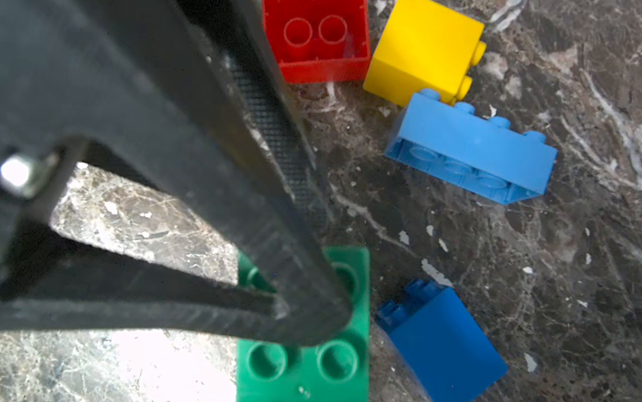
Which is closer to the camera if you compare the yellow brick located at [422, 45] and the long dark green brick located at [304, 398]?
The long dark green brick, it seems.
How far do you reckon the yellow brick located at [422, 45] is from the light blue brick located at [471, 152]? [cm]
It's about 4.8 cm.
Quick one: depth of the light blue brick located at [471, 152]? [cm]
Roughly 16.4 cm from the viewpoint.
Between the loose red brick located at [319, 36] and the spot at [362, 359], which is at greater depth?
The farther one is the loose red brick located at [319, 36].
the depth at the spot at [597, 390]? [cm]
The depth is 18.6 cm.
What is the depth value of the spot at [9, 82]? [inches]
Somewhere near 1.4 in.
